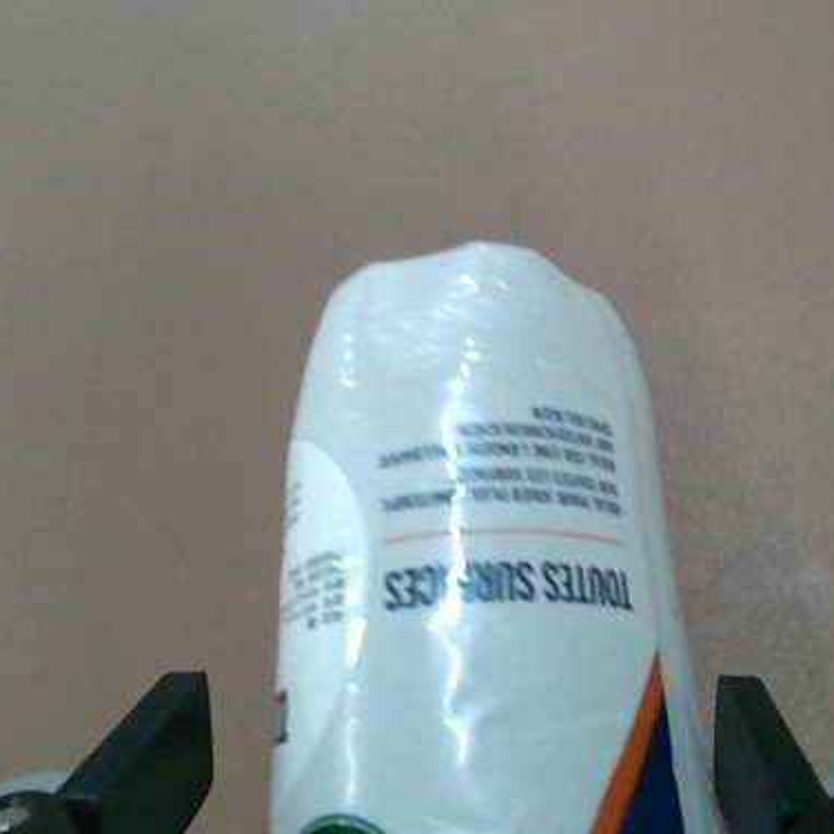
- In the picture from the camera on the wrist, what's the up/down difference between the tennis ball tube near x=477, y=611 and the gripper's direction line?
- 34 mm up
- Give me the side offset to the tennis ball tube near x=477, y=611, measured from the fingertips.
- 5 mm right
